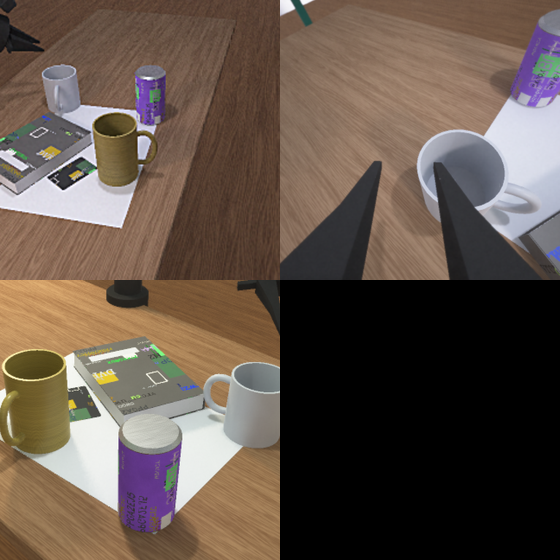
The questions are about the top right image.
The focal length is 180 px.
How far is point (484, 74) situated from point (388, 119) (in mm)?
213

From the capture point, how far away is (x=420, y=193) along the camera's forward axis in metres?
0.25

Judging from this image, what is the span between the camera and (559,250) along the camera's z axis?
0.603 feet

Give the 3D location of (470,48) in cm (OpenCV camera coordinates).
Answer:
(11.6, -21.3, 41.9)

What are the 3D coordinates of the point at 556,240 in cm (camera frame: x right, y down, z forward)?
(12.8, 9.4, 18.8)

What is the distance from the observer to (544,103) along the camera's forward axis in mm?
299

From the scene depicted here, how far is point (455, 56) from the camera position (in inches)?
16.08

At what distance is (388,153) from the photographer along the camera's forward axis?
28.9cm

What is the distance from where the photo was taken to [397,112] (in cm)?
33.4

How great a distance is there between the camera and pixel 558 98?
31.6cm

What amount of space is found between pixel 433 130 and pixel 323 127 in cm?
20.8

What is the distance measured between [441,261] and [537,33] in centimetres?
29.8

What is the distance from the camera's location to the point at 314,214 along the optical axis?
24.6 centimetres

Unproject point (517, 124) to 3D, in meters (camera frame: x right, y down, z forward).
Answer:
(0.152, -0.025, 0.296)

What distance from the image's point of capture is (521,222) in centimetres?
22.5
